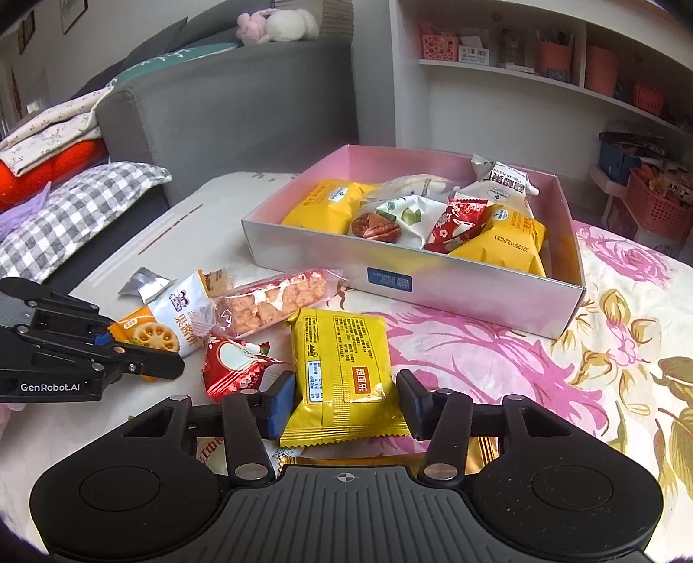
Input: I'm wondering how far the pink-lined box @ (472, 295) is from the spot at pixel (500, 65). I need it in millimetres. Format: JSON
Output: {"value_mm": 918}
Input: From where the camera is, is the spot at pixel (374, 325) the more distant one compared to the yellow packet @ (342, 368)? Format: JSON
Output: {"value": true}
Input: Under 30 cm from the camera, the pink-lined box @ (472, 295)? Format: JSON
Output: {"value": true}
